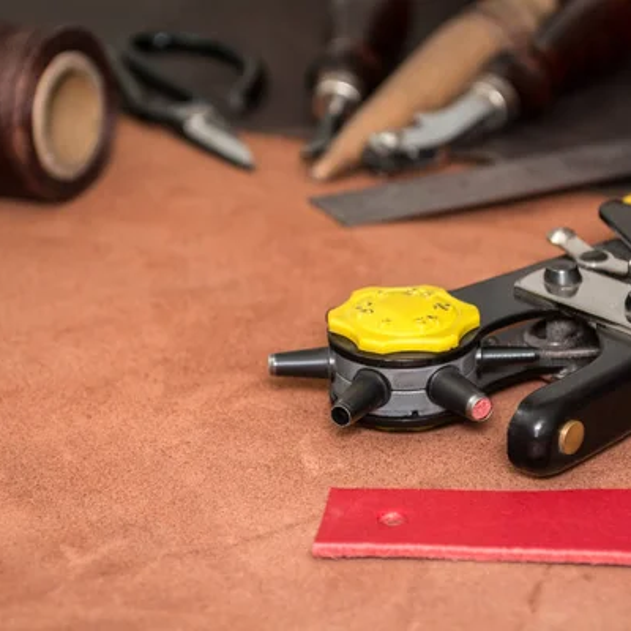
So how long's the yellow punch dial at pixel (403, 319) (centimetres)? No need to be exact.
Somewhere around 3 cm.
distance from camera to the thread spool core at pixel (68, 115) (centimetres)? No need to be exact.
About 49 cm from the camera.
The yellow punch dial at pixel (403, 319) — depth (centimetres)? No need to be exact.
Close to 36 cm.
